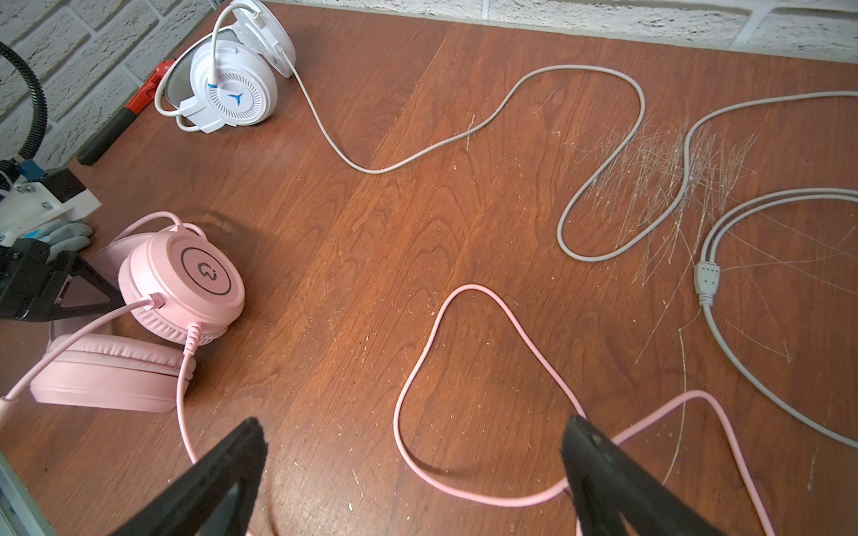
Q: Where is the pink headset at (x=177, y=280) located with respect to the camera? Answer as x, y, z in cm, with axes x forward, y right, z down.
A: (25.1, -19.4, 1.5)
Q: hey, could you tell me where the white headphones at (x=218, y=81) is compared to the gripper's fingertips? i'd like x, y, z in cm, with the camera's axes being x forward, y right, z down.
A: (27.5, -23.4, -25.7)
